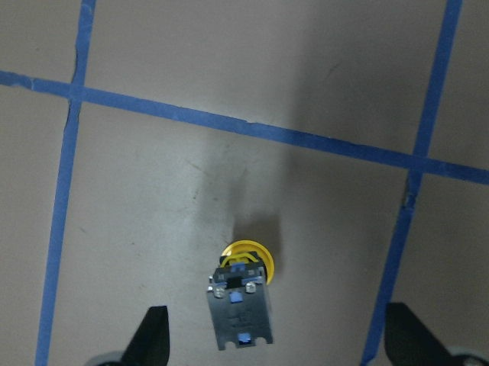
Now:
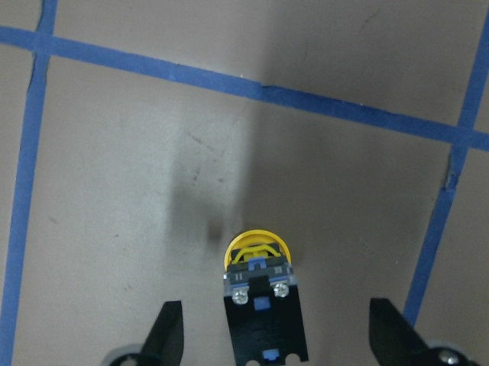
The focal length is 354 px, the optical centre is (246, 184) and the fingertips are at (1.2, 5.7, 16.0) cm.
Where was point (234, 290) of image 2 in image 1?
[216, 287]
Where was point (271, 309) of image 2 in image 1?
[243, 302]
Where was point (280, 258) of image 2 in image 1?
[258, 263]
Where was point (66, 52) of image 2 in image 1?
[94, 99]
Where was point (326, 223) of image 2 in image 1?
[303, 236]
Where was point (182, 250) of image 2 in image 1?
[184, 256]
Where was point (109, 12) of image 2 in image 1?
[127, 68]
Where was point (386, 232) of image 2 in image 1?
[356, 244]
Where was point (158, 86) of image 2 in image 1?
[165, 124]
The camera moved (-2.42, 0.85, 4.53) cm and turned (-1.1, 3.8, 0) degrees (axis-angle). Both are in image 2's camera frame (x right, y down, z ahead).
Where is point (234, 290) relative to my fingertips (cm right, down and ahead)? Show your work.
Match in image 1: (216, 287)
Lens distortion: small
Corrected for the turn = (216, 287) rotated by (1.1, -3.8, 0) degrees = (192, 280)
Disparity in x = 192 - 234 = -42 px
Pixels from centre = 192 - 246 = -54 px
Depth = (focal length * move right - pixels from centre * move ahead) / disparity = (354 * (-2.42) - (-54) * 4.53) / (-42) = (-856.68 - (-244.62)) / (-42) = -612.06 / (-42) = 14.6 cm
Right of the camera = (x - centre x) * depth / focal length = (234 - 246) * 14.6 / 354 = -0.5 cm
Down from the camera = (y - centre y) * depth / focal length = (290 - 184) * 14.6 / 354 = 4.4 cm
Offset = (right, down, depth) - fingertips = (-0.5, 4.4, 14.6) - (1.2, 5.7, 16.0) = (-1.7, -1.3, -1.4) cm
Between the fingers? maybe
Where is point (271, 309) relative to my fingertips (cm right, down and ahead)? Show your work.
Match in image 1: (243, 302)
Lens distortion: small
Corrected for the turn = (243, 302) rotated by (1.1, -3.8, 0) degrees = (220, 295)
Disparity in x = 220 - 271 = -51 px
Pixels from centre = 220 - 246 = -26 px
Depth = (focal length * move right - pixels from centre * move ahead) / disparity = (354 * (-2.42) - (-26) * 4.53) / (-51) = (-856.68 - (-117.78)) / (-51) = -738.9 / (-51) = 14.5 cm
Right of the camera = (x - centre x) * depth / focal length = (271 - 246) * 14.5 / 354 = 1.0 cm
Down from the camera = (y - centre y) * depth / focal length = (309 - 184) * 14.5 / 354 = 5.1 cm
Offset = (right, down, depth) - fingertips = (1.0, 5.1, 14.5) - (1.2, 5.7, 16.0) = (-0.2, -0.6, -1.5) cm
Between the fingers? yes
